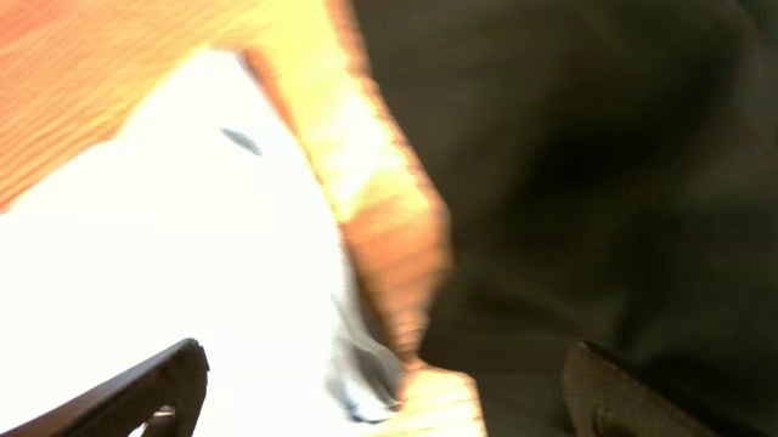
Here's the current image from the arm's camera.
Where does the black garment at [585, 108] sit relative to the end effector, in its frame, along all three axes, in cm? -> Right 6.1 cm, up 5.1 cm, forward 5.3 cm
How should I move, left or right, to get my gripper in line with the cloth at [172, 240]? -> Left
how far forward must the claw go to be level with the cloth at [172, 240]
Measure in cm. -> ~8.5 cm
